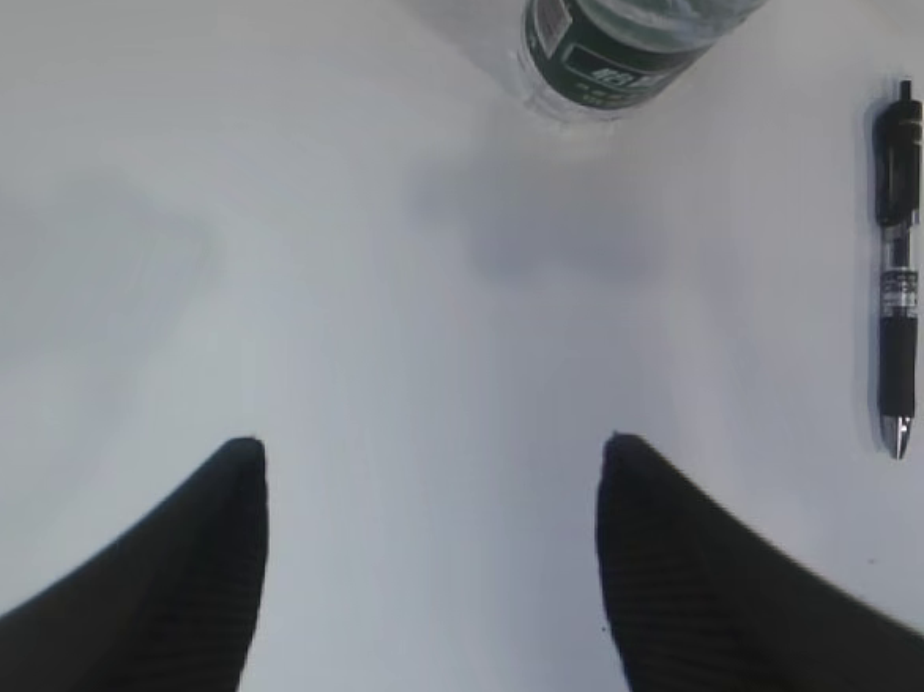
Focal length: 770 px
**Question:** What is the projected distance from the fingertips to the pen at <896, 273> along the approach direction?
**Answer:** About 17.3 cm, forward only.

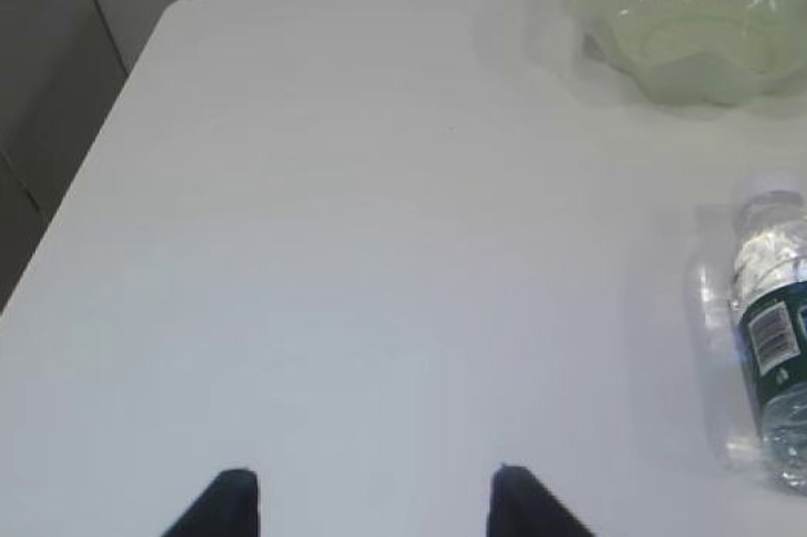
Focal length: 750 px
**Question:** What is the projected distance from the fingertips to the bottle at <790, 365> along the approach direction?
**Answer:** About 20.6 cm, forward only.

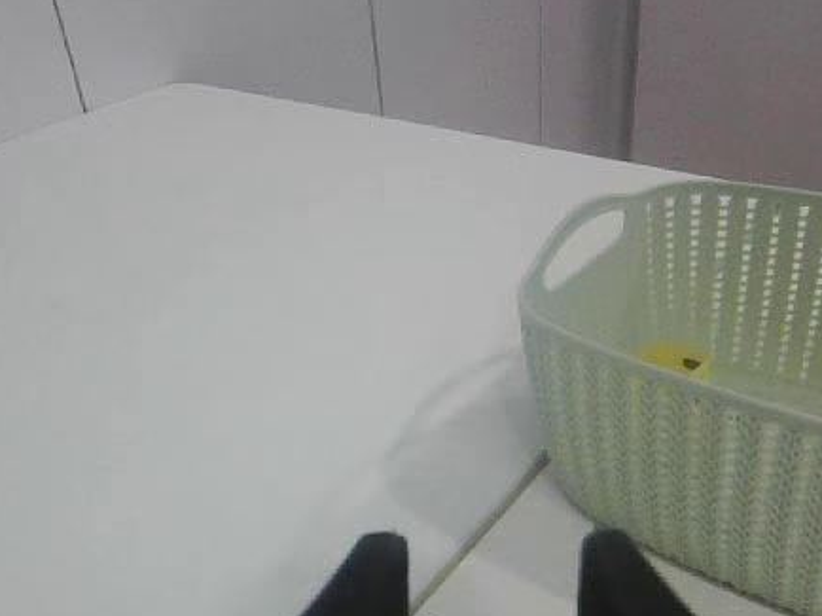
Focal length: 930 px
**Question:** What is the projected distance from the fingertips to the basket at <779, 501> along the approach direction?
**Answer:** About 15.3 cm, forward only.

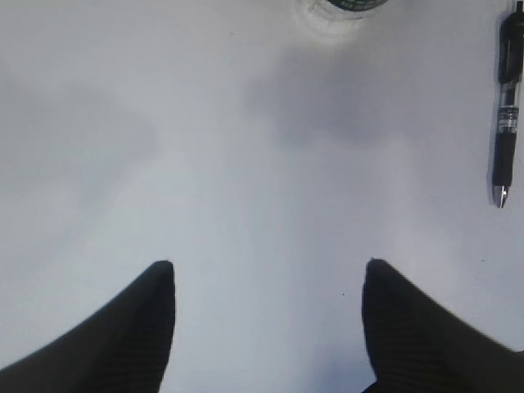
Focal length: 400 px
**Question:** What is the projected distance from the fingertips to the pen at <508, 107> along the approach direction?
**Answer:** About 19.1 cm, forward only.

